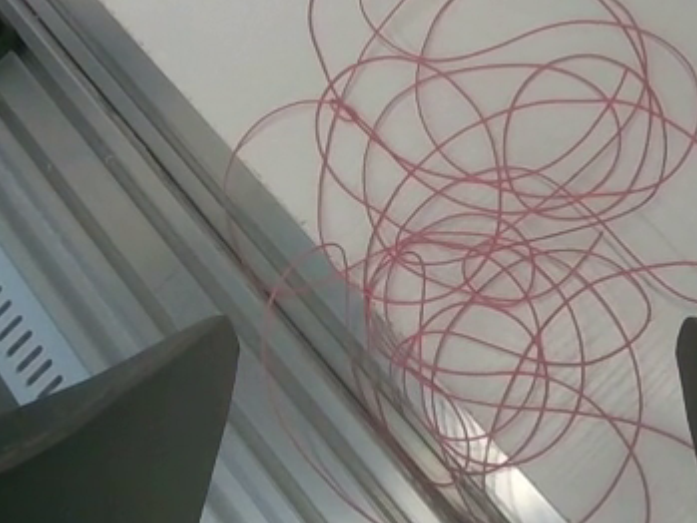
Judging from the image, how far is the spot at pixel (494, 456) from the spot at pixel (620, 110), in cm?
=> around 17.0 cm
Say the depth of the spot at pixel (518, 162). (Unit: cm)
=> around 36.5 cm
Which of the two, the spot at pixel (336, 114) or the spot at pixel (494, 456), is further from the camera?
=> the spot at pixel (336, 114)
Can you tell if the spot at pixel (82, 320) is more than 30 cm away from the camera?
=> yep
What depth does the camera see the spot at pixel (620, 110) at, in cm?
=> around 35.4 cm
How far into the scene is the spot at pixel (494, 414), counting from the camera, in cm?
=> around 34.0 cm
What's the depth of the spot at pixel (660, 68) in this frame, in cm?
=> around 35.3 cm
